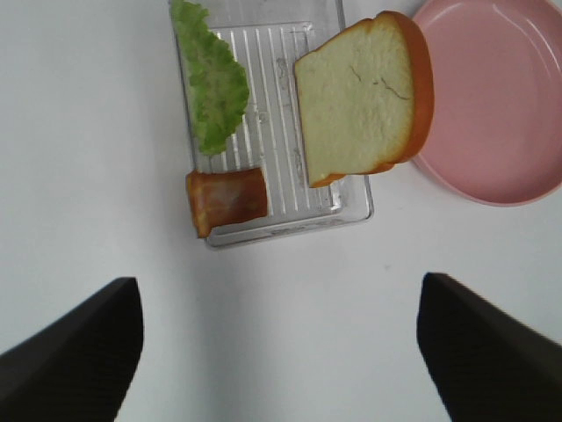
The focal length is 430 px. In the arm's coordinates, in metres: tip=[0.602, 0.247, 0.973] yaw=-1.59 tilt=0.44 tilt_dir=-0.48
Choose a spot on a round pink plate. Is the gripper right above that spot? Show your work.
Round pink plate: pixel (493, 149)
Going straight down, the gripper lands at: (213, 237)
Gap right in the picture ≈ 0.263 m
Gap up in the picture ≈ 0.083 m
Picture right, in the arm's axes = (cos(yaw), sin(yaw)) = (cos(-1.59), sin(-1.59)) = (-0.019, -1.000)
Picture up, in the arm's axes = (-sin(yaw), cos(yaw)) = (1.000, -0.019)
Move = gap right × picture right + gap up × picture up = 0.263 × (-0.019, -1.000) + 0.083 × (1.000, -0.019) = (0.078, -0.265) m
Target = tip + move = (0.602, 0.247) + (0.078, -0.265) = (0.680, -0.018) m
Distance to move = √(0.078² + (-0.265)²) = 0.276 m
Lined up (within 0.02 m)? 0.276 ≥ 0.02, so no
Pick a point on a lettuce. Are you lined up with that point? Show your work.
Lettuce: pixel (217, 90)
Going straight down, the gripper lands at: (213, 237)
Gap right in the picture ≈ 0.001 m
Gap up in the picture ≈ 0.120 m
Picture right, in the arm's axes = (cos(yaw), sin(yaw)) = (cos(-1.59), sin(-1.59)) = (-0.019, -1.000)
Picture up, in the arm's axes = (-sin(yaw), cos(yaw)) = (1.000, -0.019)
Move = gap right × picture right + gap up × picture up = 0.001 × (-0.019, -1.000) + 0.120 × (1.000, -0.019) = (0.120, -0.003) m
Target = tip + move = (0.602, 0.247) + (0.120, -0.003) = (0.722, 0.244) m
Distance to move = √(0.120² + (-0.003)²) = 0.120 m
Lined up (within 0.02 m)? 0.120 ≥ 0.02, so no
